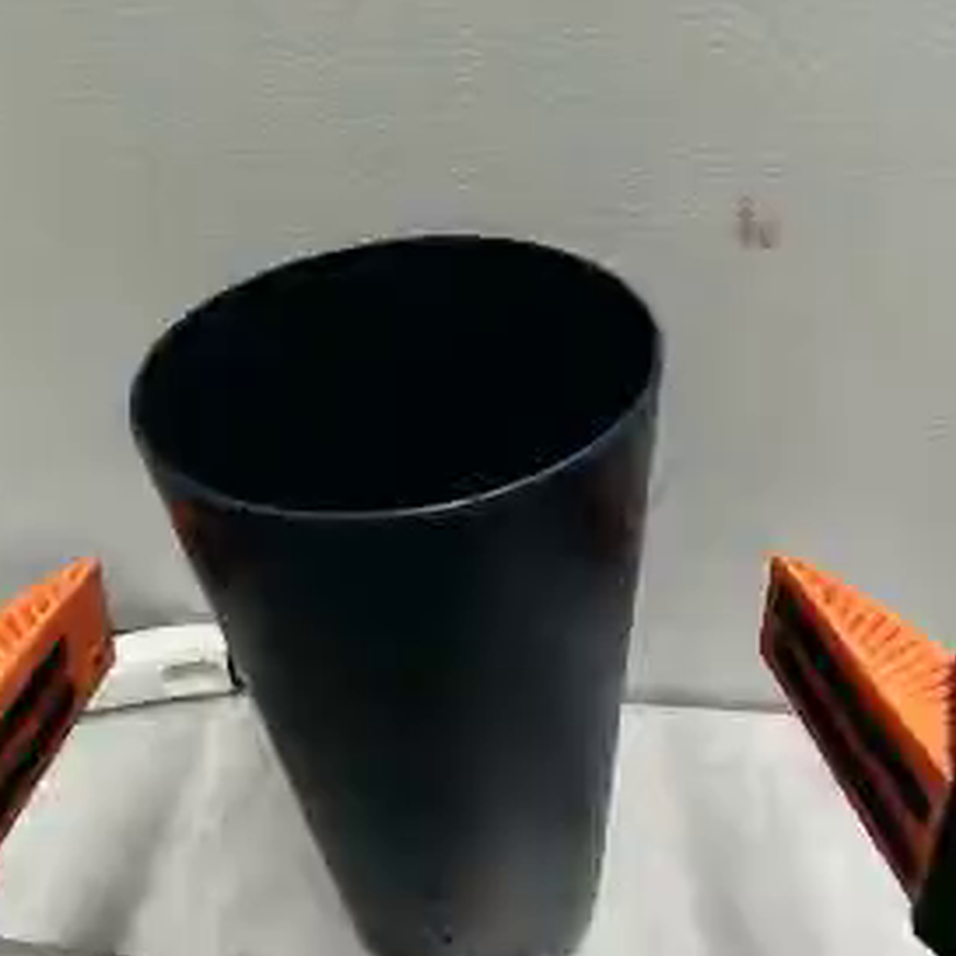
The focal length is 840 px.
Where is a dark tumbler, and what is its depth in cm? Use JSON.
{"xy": [390, 432], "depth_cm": 18.6}
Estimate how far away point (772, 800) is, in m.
0.237
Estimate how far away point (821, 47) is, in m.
0.163
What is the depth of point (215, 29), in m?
0.182
